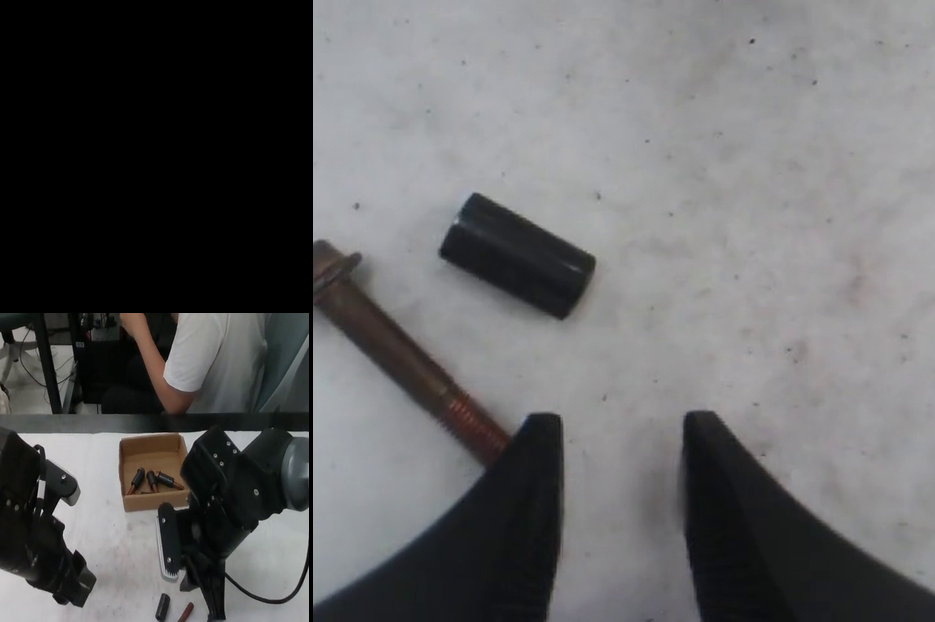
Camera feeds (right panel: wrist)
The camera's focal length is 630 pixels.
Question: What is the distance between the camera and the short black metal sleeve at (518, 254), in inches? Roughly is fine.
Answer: Somewhere near 6 in.

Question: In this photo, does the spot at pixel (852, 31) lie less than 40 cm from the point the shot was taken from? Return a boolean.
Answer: true

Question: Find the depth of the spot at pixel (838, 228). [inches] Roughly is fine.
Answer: Depth: 7 in.

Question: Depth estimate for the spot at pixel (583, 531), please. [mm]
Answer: About 169 mm.

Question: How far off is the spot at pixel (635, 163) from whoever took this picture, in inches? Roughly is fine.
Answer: 6 in, roughly.

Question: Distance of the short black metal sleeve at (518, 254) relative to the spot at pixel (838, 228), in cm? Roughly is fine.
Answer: Looks like 9 cm.

